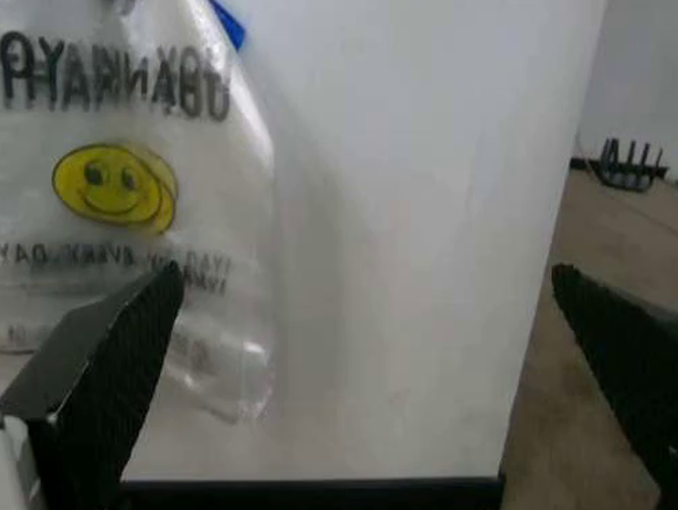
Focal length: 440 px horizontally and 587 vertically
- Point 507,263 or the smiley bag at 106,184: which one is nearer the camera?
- The smiley bag at 106,184
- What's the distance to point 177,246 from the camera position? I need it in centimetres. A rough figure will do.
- Around 44 centimetres
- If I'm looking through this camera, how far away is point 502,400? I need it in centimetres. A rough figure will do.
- Around 63 centimetres
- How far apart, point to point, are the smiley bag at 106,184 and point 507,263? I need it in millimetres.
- Around 468 millimetres
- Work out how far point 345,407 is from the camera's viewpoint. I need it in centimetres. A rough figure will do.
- Around 59 centimetres
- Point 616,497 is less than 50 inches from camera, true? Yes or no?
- Yes
